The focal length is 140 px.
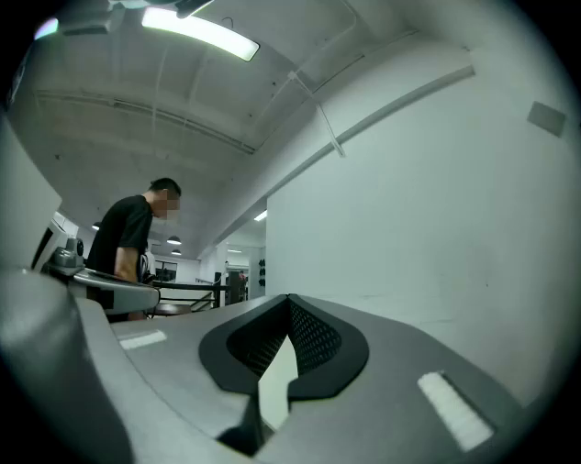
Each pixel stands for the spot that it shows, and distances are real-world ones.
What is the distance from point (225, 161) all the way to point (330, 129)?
2.65 m

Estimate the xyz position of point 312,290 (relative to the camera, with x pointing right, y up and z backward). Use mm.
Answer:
(149, -397, -895)

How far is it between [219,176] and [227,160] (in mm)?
633

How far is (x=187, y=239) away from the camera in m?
5.44

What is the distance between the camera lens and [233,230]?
9.422 feet

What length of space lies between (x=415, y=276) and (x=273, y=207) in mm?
1340

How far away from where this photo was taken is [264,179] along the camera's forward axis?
67.97 inches

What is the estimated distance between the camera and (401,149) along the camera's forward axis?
1.938 feet

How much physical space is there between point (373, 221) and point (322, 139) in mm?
814

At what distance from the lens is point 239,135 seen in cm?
197.4

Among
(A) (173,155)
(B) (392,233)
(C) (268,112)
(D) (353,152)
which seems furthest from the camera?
(A) (173,155)

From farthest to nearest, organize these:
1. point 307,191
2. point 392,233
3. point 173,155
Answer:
1. point 173,155
2. point 307,191
3. point 392,233

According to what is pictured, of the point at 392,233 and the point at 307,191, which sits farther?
the point at 307,191

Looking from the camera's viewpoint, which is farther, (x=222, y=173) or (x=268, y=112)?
(x=222, y=173)

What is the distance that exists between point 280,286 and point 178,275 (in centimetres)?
676.6

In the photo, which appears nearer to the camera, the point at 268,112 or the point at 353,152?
the point at 353,152

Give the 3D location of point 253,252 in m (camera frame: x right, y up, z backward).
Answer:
(-1.300, -0.735, -4.789)

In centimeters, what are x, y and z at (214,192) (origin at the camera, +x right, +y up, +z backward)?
(-226.1, 117.9, -371.7)

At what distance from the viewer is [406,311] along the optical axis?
46.5 centimetres

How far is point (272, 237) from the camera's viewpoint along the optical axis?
4.596 feet

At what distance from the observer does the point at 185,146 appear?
2.16 m

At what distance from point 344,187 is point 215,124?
2.28m

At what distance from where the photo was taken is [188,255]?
568.0 cm
